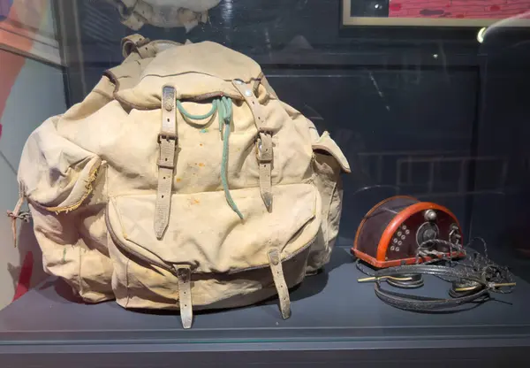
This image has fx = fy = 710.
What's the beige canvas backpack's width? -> 53.1cm.
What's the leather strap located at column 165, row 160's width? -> 2.6cm.
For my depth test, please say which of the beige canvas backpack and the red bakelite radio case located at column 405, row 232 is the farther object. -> The red bakelite radio case.
